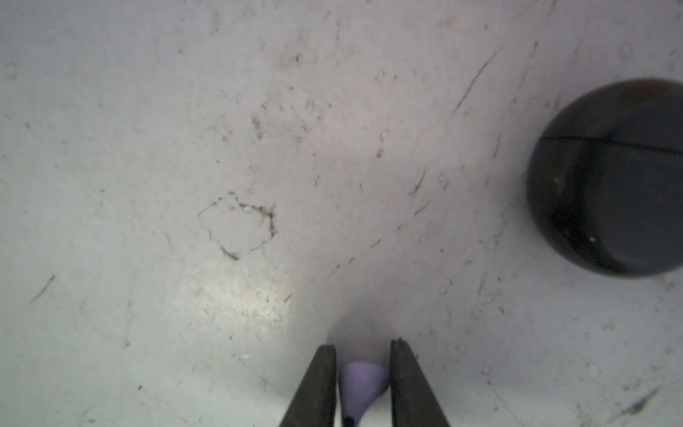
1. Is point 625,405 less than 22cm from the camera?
yes
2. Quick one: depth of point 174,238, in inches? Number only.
4
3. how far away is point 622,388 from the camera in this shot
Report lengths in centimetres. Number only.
9
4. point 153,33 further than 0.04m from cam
yes
